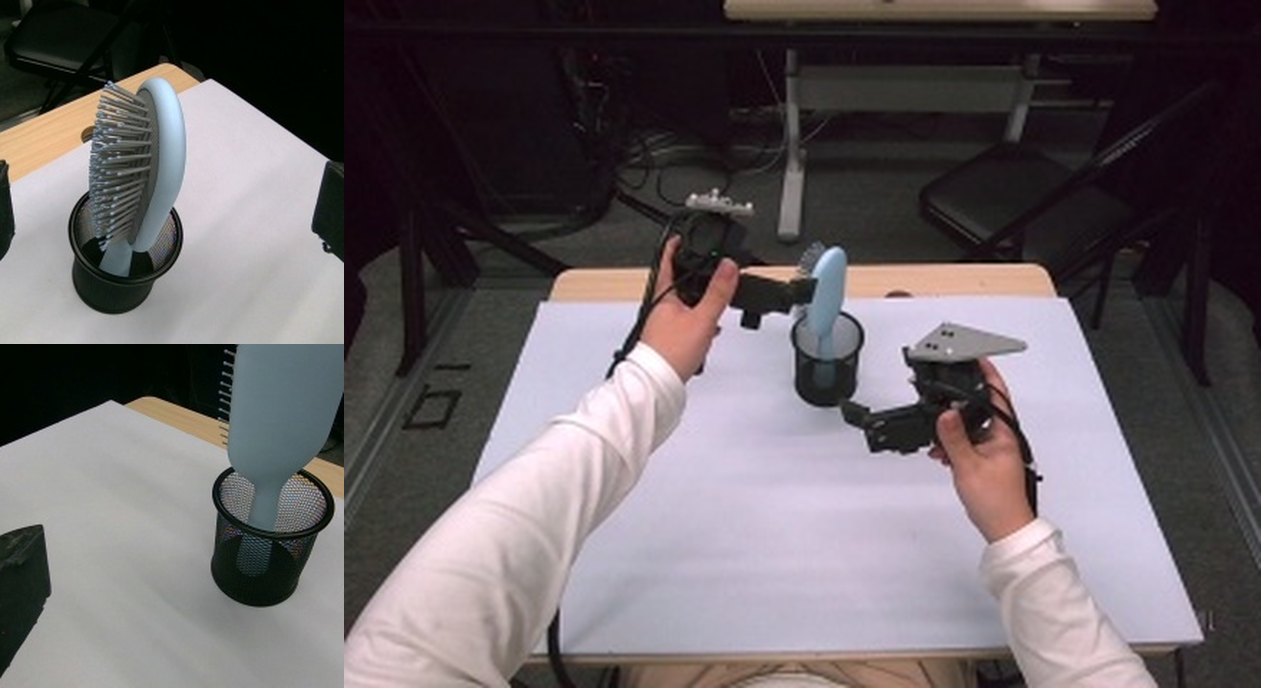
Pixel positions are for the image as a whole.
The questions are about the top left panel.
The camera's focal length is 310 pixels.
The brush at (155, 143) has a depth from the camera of 138 millimeters.
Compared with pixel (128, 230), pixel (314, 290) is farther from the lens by 179 millimeters.
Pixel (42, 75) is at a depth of 885 millimeters.
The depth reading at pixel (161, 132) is 135 millimeters.
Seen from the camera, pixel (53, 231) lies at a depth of 325 millimeters.
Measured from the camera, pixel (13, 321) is 264 millimeters away.
